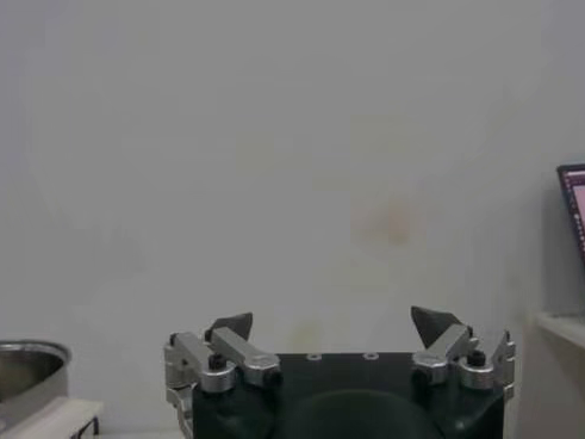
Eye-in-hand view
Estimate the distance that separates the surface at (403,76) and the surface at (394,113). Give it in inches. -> 2.4 inches
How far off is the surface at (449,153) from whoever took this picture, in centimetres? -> 63.2 centimetres
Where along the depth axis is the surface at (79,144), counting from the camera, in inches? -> 25.8 inches
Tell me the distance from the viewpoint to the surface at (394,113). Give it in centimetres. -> 63.4 centimetres
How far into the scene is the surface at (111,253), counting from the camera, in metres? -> 0.657 metres
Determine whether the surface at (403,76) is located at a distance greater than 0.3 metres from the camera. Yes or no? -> Yes
